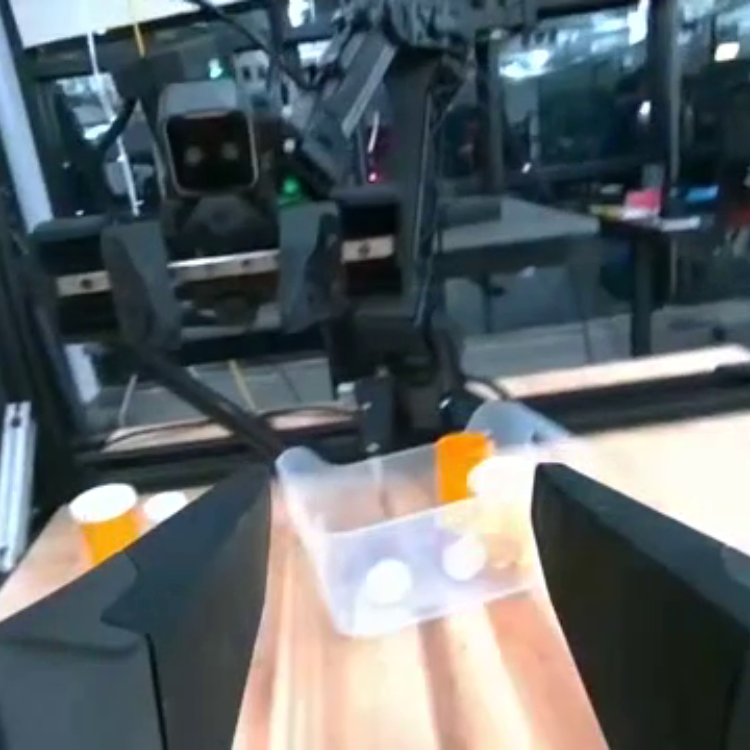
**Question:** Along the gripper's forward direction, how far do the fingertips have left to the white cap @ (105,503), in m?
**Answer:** 0.335 m.

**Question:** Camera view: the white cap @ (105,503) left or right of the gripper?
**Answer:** Left.

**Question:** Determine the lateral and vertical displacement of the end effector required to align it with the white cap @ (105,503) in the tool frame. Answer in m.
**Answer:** Left: 0.190 m, down: 0.207 m.

